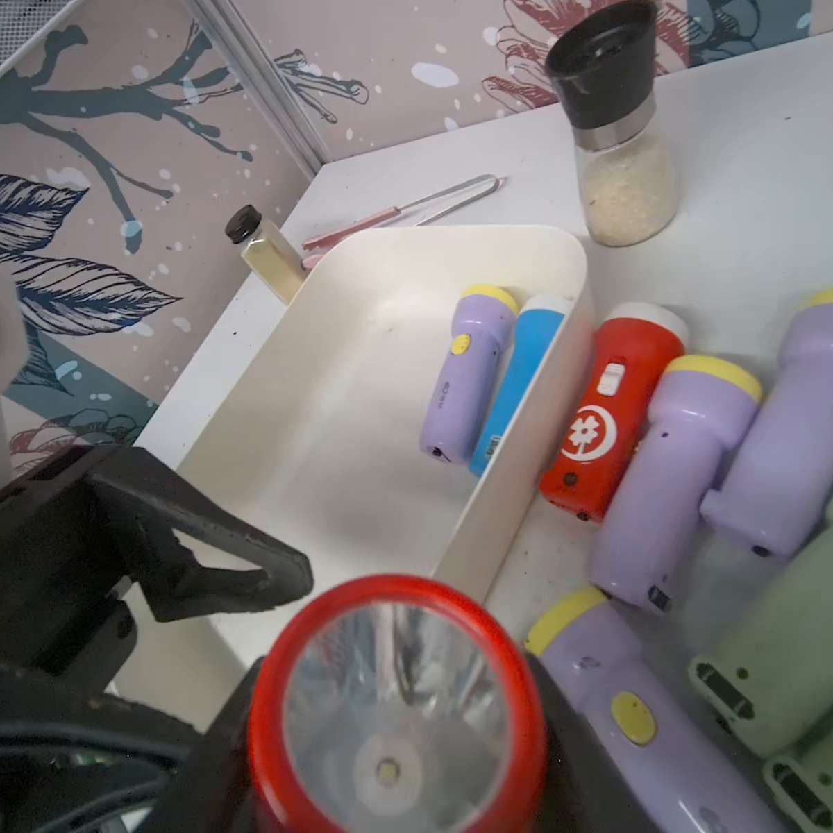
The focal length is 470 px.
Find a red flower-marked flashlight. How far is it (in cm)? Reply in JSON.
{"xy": [387, 652], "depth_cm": 8.2}
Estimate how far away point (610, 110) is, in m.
0.281
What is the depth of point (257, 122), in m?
0.728
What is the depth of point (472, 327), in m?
0.331
